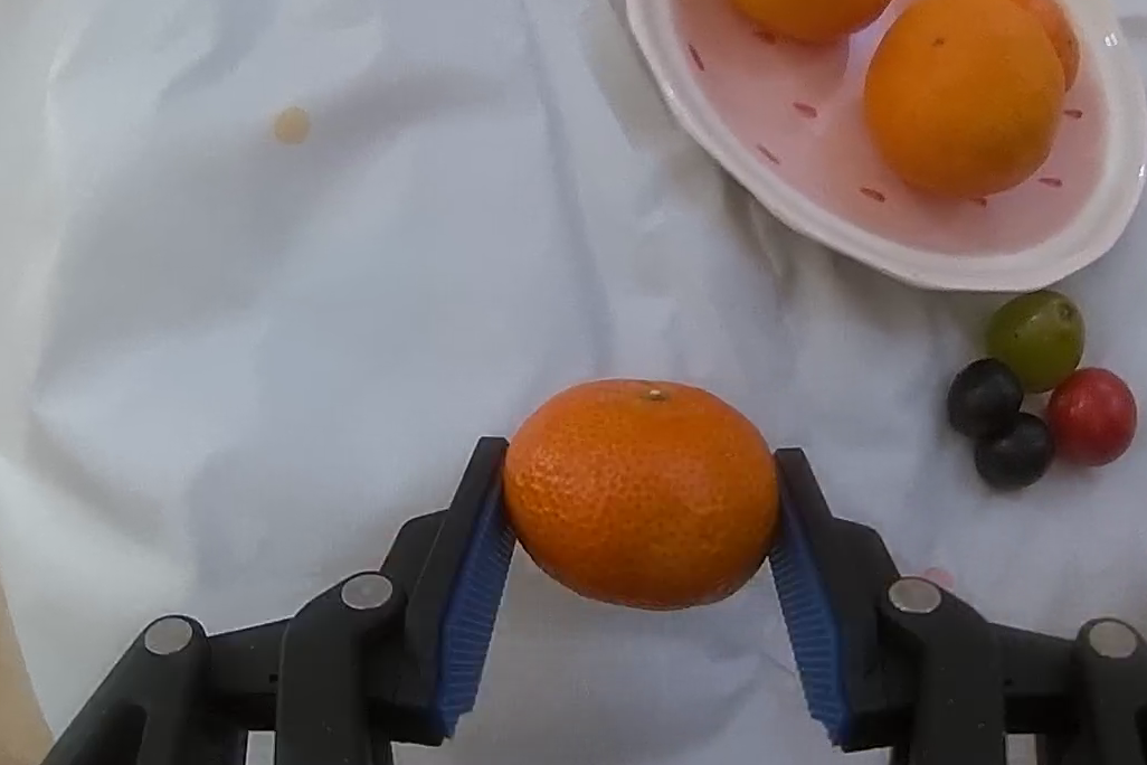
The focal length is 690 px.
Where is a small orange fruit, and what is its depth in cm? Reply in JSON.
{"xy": [636, 488], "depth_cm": 9.4}
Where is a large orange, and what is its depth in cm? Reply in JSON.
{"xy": [966, 78], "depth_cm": 16.6}
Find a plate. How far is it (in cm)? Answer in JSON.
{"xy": [774, 109], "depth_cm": 21.2}
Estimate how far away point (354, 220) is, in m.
0.17
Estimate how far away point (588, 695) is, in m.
0.15
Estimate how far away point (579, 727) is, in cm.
14.2
